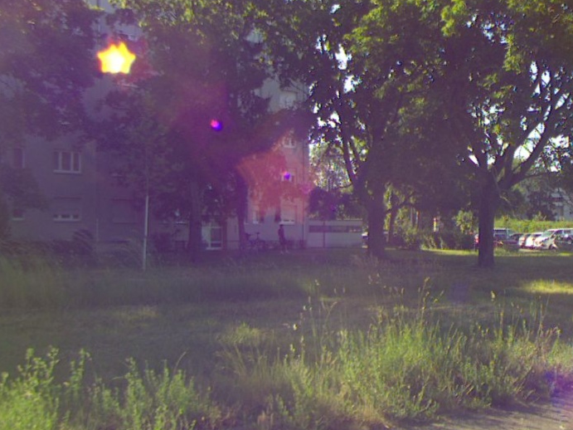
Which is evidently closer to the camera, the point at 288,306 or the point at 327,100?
the point at 288,306

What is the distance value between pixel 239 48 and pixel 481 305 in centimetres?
3034

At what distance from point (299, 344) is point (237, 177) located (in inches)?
1339

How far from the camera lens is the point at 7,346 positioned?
8.73 meters

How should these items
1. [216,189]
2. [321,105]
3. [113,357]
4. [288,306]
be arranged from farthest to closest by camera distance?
1. [216,189]
2. [321,105]
3. [288,306]
4. [113,357]

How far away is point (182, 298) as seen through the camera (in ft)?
46.7

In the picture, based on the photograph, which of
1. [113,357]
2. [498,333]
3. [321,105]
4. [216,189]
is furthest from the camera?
[216,189]

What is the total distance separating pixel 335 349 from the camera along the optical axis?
8.12 meters

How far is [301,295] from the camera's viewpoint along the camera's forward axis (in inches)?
588

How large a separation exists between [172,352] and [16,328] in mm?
3468

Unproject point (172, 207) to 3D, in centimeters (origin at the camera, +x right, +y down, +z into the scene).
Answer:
(-669, -38, 4987)

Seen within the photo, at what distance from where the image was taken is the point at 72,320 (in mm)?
10977

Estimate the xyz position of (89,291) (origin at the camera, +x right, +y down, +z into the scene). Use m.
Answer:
(-3.16, 1.20, 13.69)

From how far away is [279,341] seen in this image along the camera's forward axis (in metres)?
8.84

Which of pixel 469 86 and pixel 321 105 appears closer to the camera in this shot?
pixel 469 86

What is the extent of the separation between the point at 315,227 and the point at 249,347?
63.4m

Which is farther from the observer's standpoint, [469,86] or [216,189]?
[216,189]

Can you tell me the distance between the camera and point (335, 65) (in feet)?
132

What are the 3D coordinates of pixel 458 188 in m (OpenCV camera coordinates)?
(8.71, -1.31, 40.93)

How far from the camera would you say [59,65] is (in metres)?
30.4

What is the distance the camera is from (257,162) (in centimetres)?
4365

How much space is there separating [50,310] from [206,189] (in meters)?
30.1

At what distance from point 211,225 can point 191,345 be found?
46576 mm
